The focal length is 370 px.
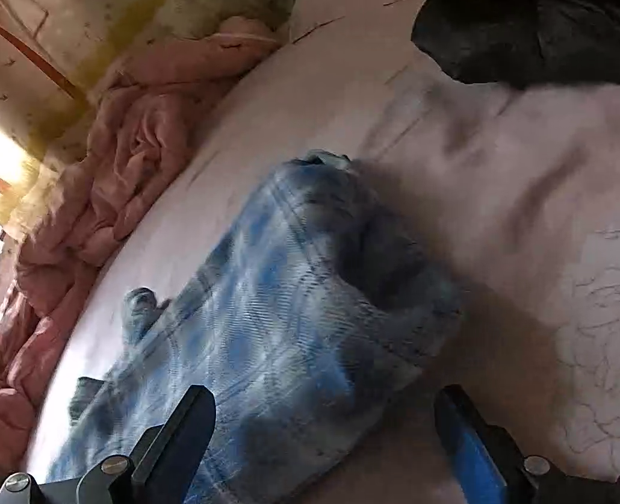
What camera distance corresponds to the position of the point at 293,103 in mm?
424

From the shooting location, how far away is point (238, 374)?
0.449ft

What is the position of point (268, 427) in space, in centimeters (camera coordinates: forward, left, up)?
(10.9, 1.4, -5.6)

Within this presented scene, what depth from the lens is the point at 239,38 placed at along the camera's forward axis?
0.753 meters

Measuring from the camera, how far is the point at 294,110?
407 mm

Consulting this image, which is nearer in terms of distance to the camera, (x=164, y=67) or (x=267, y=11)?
(x=164, y=67)

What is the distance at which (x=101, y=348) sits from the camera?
1.517 ft

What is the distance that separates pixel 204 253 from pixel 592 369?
1.068ft

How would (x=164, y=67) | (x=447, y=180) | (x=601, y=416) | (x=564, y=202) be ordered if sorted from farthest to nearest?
(x=164, y=67)
(x=447, y=180)
(x=564, y=202)
(x=601, y=416)

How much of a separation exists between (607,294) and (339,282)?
0.083 meters

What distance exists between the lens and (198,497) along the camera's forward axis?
0.114 meters

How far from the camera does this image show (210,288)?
21.9 centimetres

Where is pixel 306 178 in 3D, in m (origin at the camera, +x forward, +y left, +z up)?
(0.162, 0.002, 0.033)

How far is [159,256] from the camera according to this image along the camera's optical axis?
46.1 cm

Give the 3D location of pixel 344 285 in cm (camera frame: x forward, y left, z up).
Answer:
(10.9, -1.0, -1.0)

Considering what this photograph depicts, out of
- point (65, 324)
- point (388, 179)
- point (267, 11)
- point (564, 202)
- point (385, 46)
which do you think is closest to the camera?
point (564, 202)

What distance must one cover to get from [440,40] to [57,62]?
4.212ft

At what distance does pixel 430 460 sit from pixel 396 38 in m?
0.381

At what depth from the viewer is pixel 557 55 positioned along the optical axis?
0.438 ft

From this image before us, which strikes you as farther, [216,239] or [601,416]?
[216,239]

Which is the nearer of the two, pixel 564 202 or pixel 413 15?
pixel 564 202

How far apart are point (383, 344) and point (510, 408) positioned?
0.141 ft

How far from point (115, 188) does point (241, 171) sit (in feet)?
1.376
